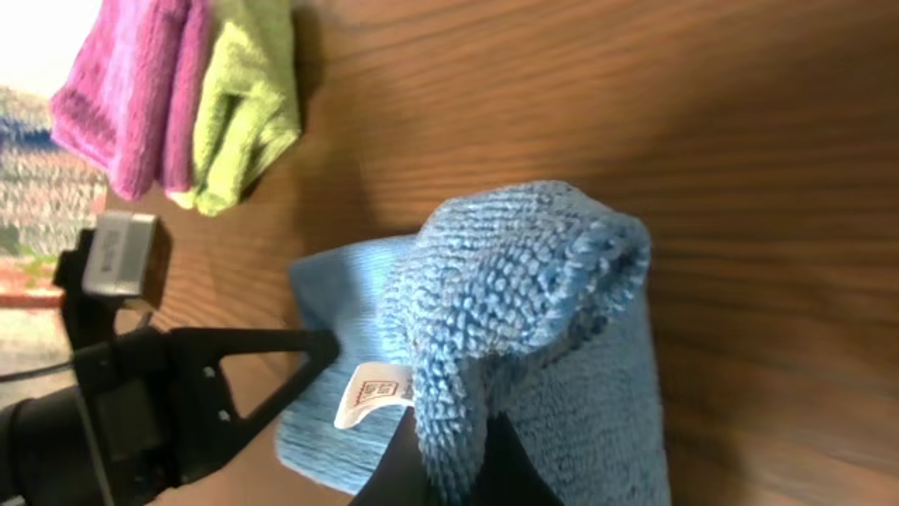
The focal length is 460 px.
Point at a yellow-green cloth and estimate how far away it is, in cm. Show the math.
Position in the image: (247, 117)
Opposite edges: (202, 97), (297, 119)
Span in the image = √((297 − 202)² + (119 − 97)²) = 98 px
Physical span ≈ 6.0 cm
Distance = focal length × physical span / span in the image = 460 × 6.0 / 98 = 28.2 cm
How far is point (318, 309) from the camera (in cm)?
25.5
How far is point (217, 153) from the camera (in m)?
0.326
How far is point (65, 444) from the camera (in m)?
0.177
